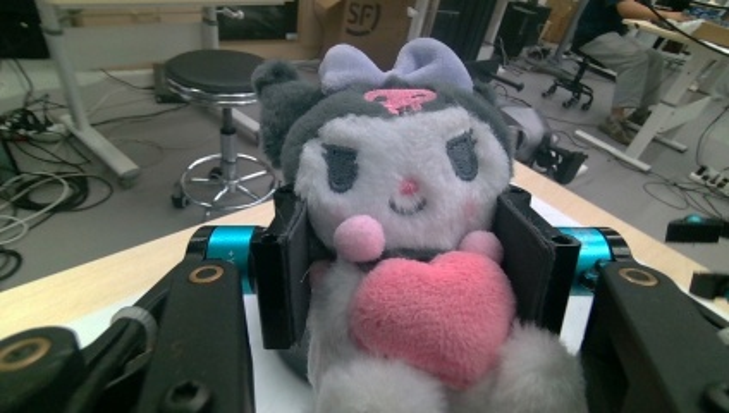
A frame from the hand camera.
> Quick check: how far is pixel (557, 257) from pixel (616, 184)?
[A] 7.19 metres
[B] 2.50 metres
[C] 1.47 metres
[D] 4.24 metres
[B] 2.50 metres
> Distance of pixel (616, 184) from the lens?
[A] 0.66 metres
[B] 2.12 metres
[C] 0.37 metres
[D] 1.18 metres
[B] 2.12 metres
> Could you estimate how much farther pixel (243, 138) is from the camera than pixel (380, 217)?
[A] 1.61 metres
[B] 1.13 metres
[A] 1.61 metres
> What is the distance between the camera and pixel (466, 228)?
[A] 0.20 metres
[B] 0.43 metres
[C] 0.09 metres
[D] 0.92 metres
[C] 0.09 metres
